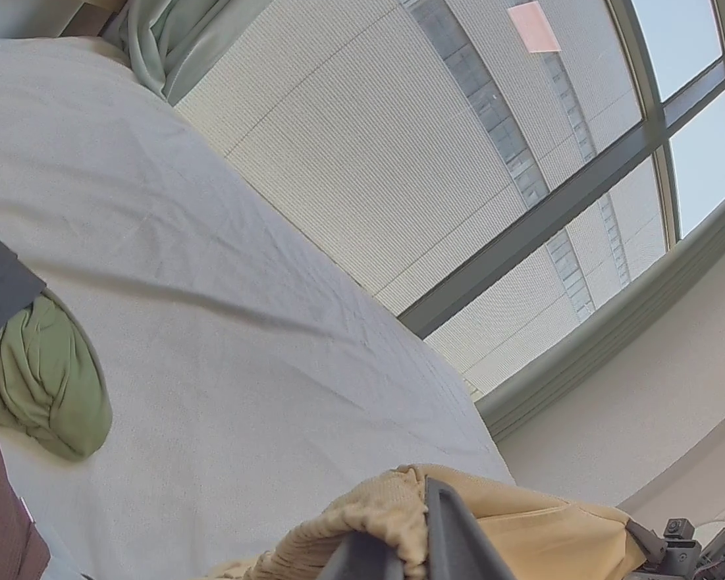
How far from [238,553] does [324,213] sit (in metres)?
1.149

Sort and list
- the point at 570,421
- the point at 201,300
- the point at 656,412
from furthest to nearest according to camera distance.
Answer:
the point at 570,421
the point at 656,412
the point at 201,300

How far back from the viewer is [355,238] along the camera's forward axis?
136.0 centimetres

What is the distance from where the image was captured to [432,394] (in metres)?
1.100

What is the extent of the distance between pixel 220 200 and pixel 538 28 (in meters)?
1.294

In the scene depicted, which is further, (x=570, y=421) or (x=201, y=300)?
(x=570, y=421)

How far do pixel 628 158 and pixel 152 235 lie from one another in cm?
181.3

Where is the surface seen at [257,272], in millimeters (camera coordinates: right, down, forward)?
(-217, -37, 695)

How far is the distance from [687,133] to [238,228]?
7.268ft

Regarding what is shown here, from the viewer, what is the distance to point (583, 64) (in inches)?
43.82

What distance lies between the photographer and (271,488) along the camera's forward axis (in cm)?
35.5

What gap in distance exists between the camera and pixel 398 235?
1394 millimetres

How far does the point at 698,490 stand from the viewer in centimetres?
133.4

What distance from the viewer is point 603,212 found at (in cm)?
143.3

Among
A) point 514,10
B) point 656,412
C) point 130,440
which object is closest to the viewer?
point 130,440

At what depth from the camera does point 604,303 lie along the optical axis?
1.681m

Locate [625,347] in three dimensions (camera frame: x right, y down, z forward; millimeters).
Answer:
(1676, 362, 1783)

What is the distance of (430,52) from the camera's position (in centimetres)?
102.7

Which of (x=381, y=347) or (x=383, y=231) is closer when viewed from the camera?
(x=381, y=347)

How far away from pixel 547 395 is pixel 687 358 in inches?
36.60

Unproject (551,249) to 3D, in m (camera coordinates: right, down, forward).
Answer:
(0.898, -0.202, 1.478)

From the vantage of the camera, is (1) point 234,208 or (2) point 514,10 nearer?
(1) point 234,208

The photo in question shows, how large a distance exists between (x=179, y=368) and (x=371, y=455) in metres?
0.357
